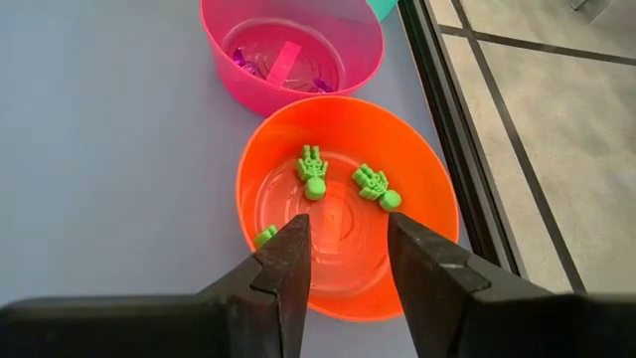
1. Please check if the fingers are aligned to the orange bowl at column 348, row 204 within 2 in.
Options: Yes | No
Yes
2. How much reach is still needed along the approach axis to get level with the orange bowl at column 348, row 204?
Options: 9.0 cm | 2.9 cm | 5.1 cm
9.0 cm
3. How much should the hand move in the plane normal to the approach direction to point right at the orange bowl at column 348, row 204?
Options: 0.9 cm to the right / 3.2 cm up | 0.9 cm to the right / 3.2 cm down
0.9 cm to the right / 3.2 cm down
